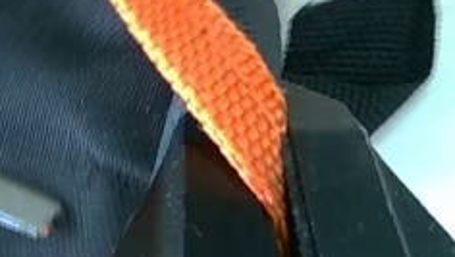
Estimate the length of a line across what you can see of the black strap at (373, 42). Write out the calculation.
Physical size: about 2.3 cm
Opposite edges: (313, 4), (429, 77)
Apparent size = sqrt((429 - 313)^2 + (77 - 4)^2) = 137 px
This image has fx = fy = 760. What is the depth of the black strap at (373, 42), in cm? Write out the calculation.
Distance = focal length * physical size / apparent size = 760 * 2.3 / 137 = 12.8 cm
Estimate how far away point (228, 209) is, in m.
0.07
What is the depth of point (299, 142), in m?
0.07
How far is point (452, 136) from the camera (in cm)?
12.1
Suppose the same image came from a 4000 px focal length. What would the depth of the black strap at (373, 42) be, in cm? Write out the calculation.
Distance = focal length * physical size / apparent size = 4000 * 2.3 / 137 = 67.2 cm
